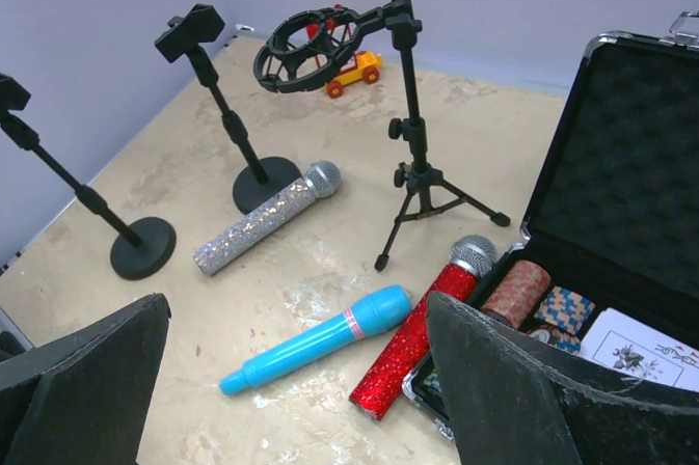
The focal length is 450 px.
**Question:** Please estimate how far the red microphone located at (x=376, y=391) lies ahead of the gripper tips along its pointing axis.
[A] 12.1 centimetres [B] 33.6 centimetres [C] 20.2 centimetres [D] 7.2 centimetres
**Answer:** [A]

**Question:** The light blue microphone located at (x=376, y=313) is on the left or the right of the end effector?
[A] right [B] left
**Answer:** [A]

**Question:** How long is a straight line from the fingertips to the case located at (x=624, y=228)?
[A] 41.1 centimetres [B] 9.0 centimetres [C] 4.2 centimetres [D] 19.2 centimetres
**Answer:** [A]

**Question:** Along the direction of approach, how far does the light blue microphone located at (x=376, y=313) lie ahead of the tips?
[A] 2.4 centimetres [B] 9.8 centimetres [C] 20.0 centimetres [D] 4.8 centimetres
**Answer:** [C]

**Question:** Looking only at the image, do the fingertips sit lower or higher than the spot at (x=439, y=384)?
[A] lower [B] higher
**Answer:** [B]

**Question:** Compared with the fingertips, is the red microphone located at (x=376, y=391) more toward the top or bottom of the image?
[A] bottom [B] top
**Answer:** [A]

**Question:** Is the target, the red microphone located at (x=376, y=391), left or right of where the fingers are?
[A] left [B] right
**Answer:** [B]

